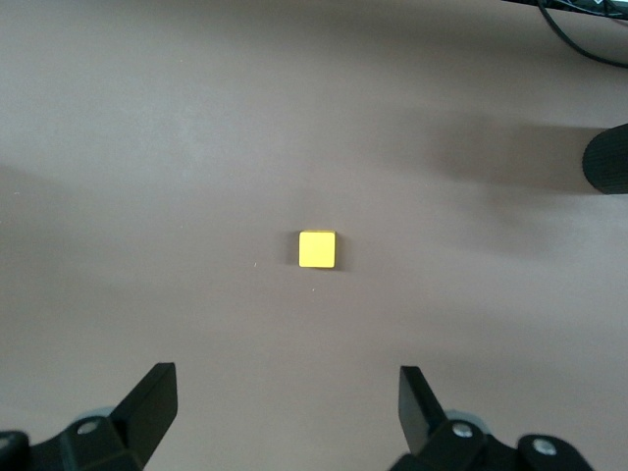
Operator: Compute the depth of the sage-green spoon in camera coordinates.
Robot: I can't tell, because I don't see any sage-green spoon.
Operator: is the point at (333, 91) closer than 0.3 m to the camera
Write 1 for yes and 0 for no.
Robot: 0
Operator: Between the point at (526, 184) and the block near (316, 250), what's the distance?
Robot: 0.326 m.
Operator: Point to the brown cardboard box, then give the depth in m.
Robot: No brown cardboard box in view, so I can't say.
Operator: So how far away from us is the point at (313, 203) in this picture?
Robot: 0.578 m.
